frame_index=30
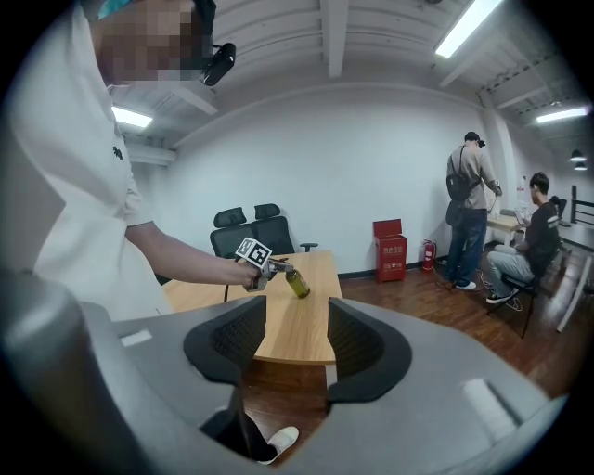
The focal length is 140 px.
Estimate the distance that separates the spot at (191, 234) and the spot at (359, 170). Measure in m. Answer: 2.43 m.
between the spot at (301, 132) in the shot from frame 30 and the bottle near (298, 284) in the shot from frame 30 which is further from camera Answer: The spot at (301, 132) in the shot from frame 30.
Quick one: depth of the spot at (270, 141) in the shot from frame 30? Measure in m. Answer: 1.41 m.
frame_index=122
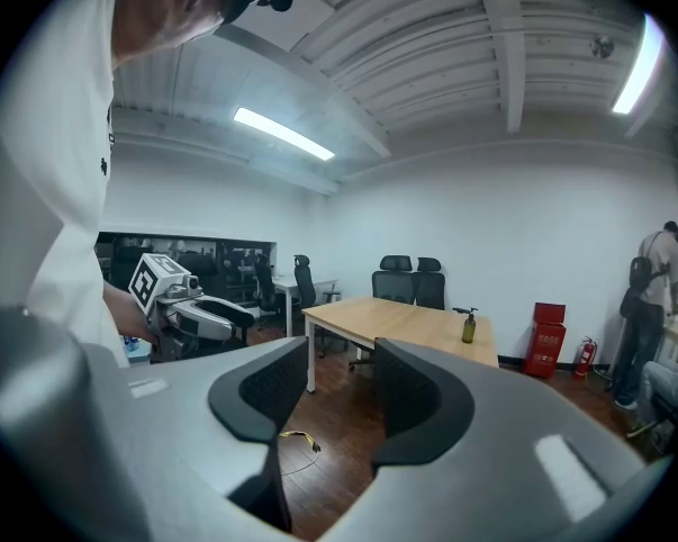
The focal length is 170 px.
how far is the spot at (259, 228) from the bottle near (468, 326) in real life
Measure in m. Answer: 2.65 m.
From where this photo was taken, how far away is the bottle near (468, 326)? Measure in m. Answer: 0.65 m.
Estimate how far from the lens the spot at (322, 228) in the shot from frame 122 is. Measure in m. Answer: 2.85 m.
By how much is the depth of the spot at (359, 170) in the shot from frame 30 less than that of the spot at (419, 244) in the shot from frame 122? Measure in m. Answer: 0.42 m.
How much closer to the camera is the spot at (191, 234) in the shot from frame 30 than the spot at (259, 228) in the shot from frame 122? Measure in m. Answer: 0.54 m.
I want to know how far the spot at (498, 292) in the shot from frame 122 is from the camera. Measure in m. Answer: 1.27 m.
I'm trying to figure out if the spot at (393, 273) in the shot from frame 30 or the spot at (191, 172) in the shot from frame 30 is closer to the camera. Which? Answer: The spot at (393, 273) in the shot from frame 30.
